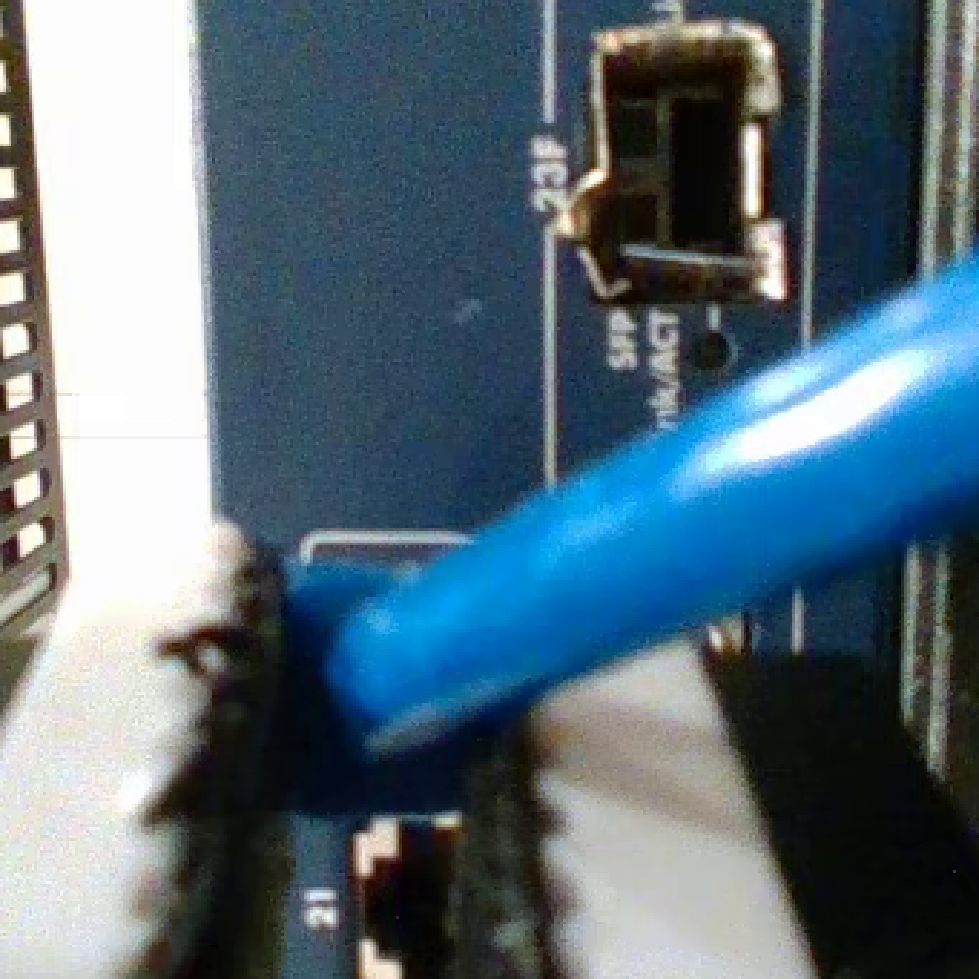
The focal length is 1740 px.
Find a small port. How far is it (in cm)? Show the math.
Location: (667, 219)
Edge pixels: (665, 28), (673, 303)
Apparent span = √((673 - 665)² + (303 - 28)²) = 275 px
Actual span ≈ 1.6 cm
Distance from the camera = focal length × actual span / apparent span = 1740 × 1.6 / 275 = 10.1 cm
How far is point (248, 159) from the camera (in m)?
0.111
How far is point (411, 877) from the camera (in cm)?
12.0
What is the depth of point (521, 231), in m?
0.109
